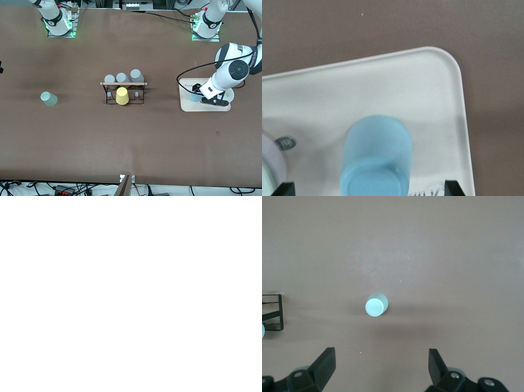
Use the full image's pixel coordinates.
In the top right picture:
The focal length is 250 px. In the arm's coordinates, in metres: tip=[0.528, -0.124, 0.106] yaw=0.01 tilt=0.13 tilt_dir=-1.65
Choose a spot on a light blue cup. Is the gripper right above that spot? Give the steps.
Light blue cup: pixel (375, 165)
Going straight down, the gripper lands at: (373, 162)
Error right in the picture: about 0.001 m
Error up in the picture: about -0.002 m
Picture right, in the arm's axes = (cos(yaw), sin(yaw)) = (cos(0.01), sin(0.01)) = (1.000, 0.010)
Picture up, in the arm's axes = (-sin(yaw), cos(yaw)) = (-0.010, 1.000)
Move = error right * picture right + error up * picture up = 0.001 * (1.000, 0.010) + (-0.002) * (-0.010, 1.000) = (0.001, -0.002) m
Target = tip + move = (0.528, -0.124) + (0.001, -0.002) = (0.529, -0.126) m
Distance to move = sqrt(0.001^2 + (-0.002)^2) = 0.002 m
Lined up (within 0.02 m)? 0.002 < 0.02, so yes
